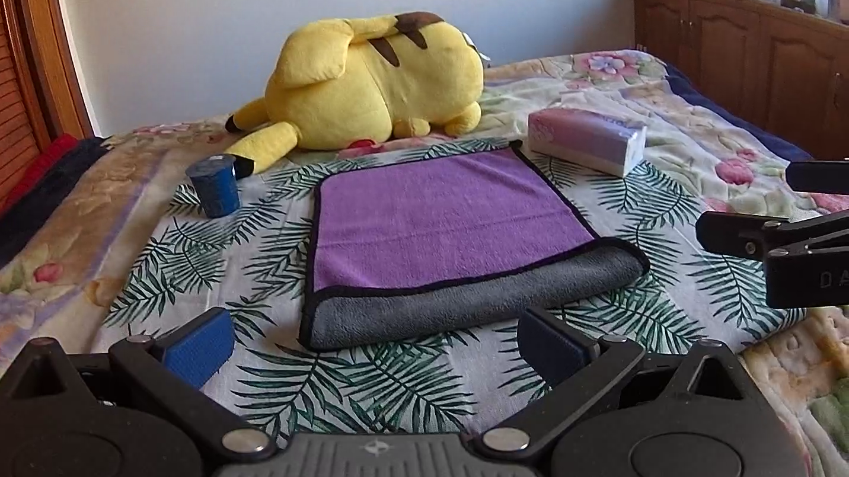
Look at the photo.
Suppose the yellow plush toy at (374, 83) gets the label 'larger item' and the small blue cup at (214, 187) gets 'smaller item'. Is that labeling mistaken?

No

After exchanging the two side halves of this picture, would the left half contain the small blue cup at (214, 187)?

No

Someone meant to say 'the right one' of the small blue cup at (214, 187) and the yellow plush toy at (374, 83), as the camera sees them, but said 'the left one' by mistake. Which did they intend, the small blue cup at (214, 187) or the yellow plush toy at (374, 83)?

The yellow plush toy

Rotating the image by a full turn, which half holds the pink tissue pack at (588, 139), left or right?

Right

